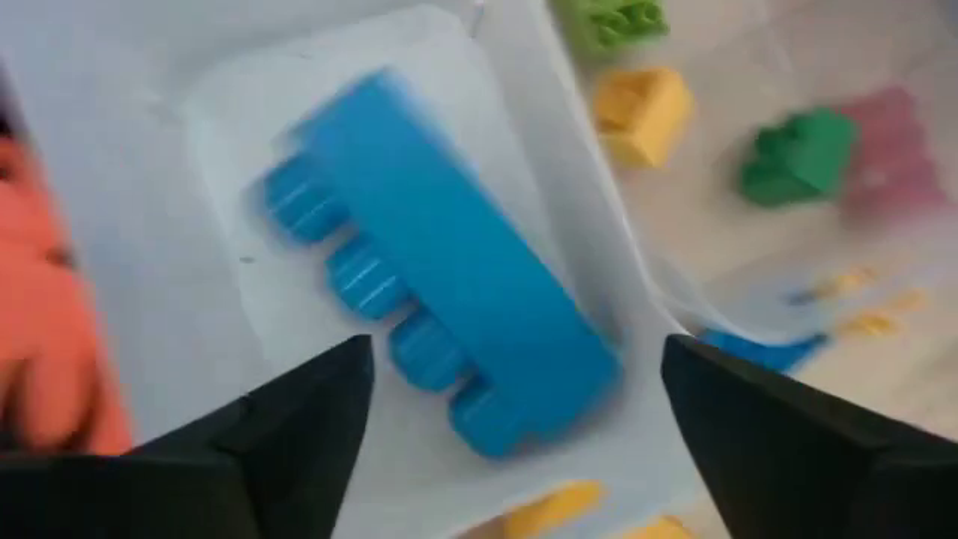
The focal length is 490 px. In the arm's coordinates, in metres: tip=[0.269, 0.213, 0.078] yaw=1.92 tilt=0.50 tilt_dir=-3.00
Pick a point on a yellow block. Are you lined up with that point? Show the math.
Yellow block: at (644, 102)
Going straight down, the gripper lands at: (496, 354)
Error right in the picture ≈ 0.052 m
Error up in the picture ≈ 0.087 m
Picture right, in the arm's axes = (cos(yaw), sin(yaw)) = (cos(1.92), sin(1.92)) = (-0.342, 0.940)
Picture up, in the arm's axes = (-sin(yaw), cos(yaw)) = (-0.940, -0.342)
Move = error right * picture right + error up * picture up = 0.052 * (-0.342, 0.940) + 0.087 * (-0.940, -0.342) = (-0.100, 0.019) m
Goal = tip + move = (0.269, 0.213) + (-0.100, 0.019) = (0.169, 0.232) m
Distance to move = sqrt((-0.100)^2 + 0.019^2) = 0.102 m
Lined up (within 0.02 m)? 0.102 >= 0.02, so no
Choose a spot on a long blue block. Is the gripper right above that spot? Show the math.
Long blue block: at (497, 331)
Going straight down, the gripper lands at: (496, 354)
Error right in the picture ≈ 0.001 m
Error up in the picture ≈ 0.007 m
Picture right, in the arm's axes = (cos(yaw), sin(yaw)) = (cos(1.92), sin(1.92)) = (-0.342, 0.940)
Picture up, in the arm's axes = (-sin(yaw), cos(yaw)) = (-0.940, -0.342)
Move = error right * picture right + error up * picture up = 0.001 * (-0.342, 0.940) + 0.007 * (-0.940, -0.342) = (-0.007, -0.001) m
Goal = tip + move = (0.269, 0.213) + (-0.007, -0.001) = (0.262, 0.212) m
Distance to move = sqrt((-0.007)^2 + (-0.001)^2) = 0.007 m
Lined up (within 0.02 m)? 0.007 < 0.02, so yes
